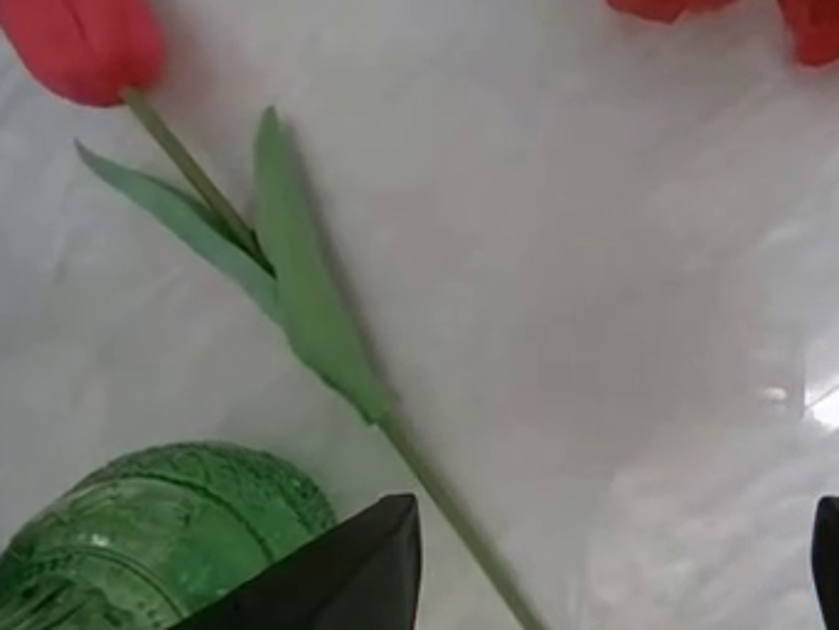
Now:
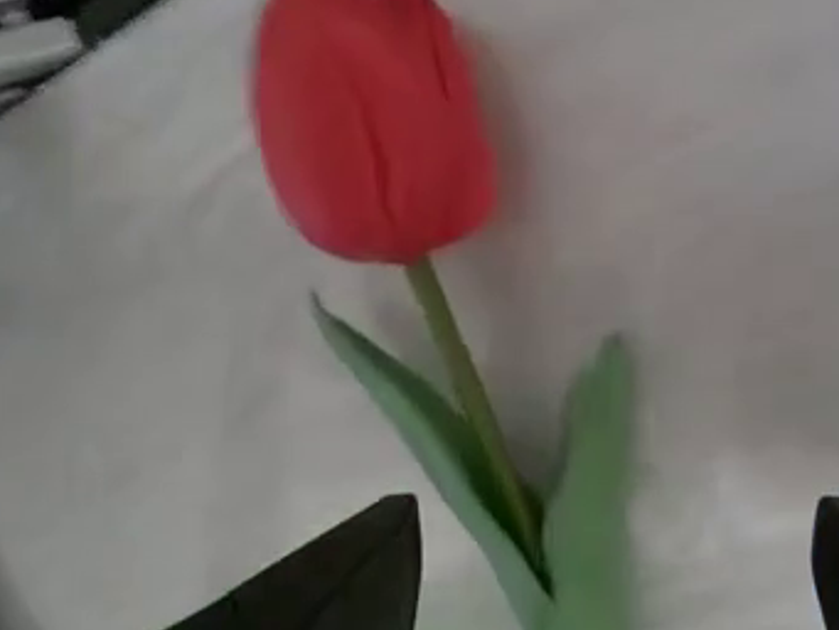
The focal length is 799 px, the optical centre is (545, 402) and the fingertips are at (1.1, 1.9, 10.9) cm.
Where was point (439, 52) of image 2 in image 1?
out of view
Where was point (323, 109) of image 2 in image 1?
[38, 6]
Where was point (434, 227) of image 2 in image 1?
[121, 50]
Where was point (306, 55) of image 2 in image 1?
out of view
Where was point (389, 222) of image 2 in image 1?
[94, 54]
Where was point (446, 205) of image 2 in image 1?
[125, 39]
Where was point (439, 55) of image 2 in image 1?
out of view
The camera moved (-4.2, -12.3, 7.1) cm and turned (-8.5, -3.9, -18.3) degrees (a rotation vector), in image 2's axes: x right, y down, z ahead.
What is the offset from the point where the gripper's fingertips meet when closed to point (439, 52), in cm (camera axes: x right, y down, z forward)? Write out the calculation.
Same point in image 1: out of view, so can't triangulate
Depth by eye ≈ 12.4 cm
Right of the camera = (x - centre x) × depth / focal length = (439 - 545) × 12.4 / 799 = -1.6 cm
Down from the camera = (y - centre y) × depth / focal length = (52 - 402) × 12.4 / 799 = -5.4 cm
Offset = (right, down, depth) - fingertips = (-1.6, -5.4, 12.4) - (1.1, 1.9, 10.9) = (-2.7, -7.3, 1.5) cm
Between the fingers? no
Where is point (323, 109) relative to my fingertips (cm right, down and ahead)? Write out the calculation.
Same point in image 1: (38, 6)
Lens distortion: small
With the camera's turn undone = (38, 6) rotated by (8.5, 3.9, 18.3) degrees = (239, -281)
Disparity in y = -281 - 109 = -390 px
Pixels from centre = -281 - 402 = -683 px
Depth = (focal length × move down - pixels from centre × move ahead) / disparity = (799 × (-12.3) - (-683) × 7.1) / (-390) = (-9827.7 - (-4849.3)) / (-390) = -4978.4 / (-390) = 12.8 cm
Right of the camera = (x - centre x) × depth / focal length = (323 - 545) × 12.8 / 799 = -3.6 cm
Down from the camera = (y - centre y) × depth / focal length = (109 - 402) × 12.8 / 799 = -4.7 cm
Offset = (right, down, depth) - fingertips = (-3.6, -4.7, 12.8) - (1.1, 1.9, 10.9) = (-4.7, -6.6, 1.9) cm
Between the fingers? no
